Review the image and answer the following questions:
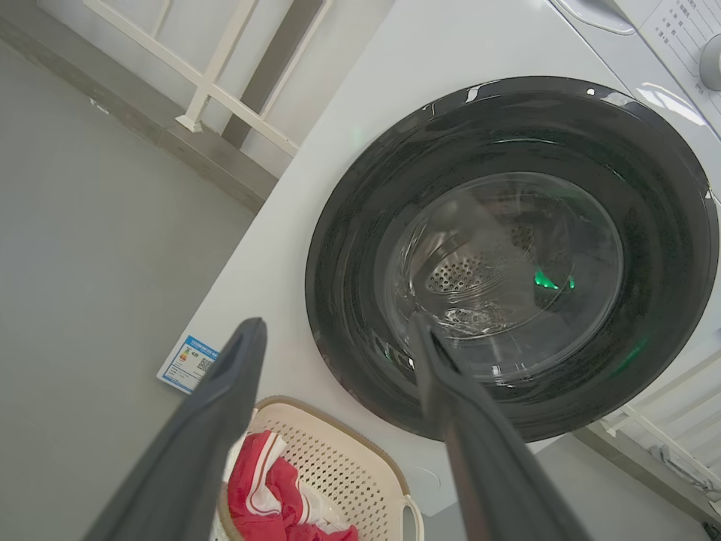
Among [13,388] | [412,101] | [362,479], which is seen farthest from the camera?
[362,479]

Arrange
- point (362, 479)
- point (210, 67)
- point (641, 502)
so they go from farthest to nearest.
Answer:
point (641, 502) → point (210, 67) → point (362, 479)

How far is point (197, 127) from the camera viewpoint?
1086 mm

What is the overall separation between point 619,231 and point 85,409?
2.281 feet

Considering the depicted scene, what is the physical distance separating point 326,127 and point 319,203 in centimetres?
8.0

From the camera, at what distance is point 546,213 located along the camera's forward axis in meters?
0.44

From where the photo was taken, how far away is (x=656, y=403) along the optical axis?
1511 mm

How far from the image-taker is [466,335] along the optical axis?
0.55 m

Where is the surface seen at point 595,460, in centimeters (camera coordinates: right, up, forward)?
(90.4, -73.2, 145.8)

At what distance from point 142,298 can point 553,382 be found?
68.0 cm

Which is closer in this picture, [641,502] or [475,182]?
[475,182]

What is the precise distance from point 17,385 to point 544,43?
0.71m

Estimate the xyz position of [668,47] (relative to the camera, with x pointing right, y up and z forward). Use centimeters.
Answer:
(28.2, 20.4, 33.1)

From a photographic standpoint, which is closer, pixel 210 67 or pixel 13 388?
pixel 13 388

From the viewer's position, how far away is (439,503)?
698 millimetres

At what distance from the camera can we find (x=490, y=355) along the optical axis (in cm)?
54.8

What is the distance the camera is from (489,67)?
1.114 feet

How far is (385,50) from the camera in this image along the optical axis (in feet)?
1.08

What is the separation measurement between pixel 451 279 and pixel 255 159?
0.88 meters

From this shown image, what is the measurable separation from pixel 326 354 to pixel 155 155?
0.87m

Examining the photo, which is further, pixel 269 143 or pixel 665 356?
pixel 269 143

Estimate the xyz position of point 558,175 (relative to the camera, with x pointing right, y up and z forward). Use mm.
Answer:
(203, 98, 387)

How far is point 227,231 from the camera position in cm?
96.7
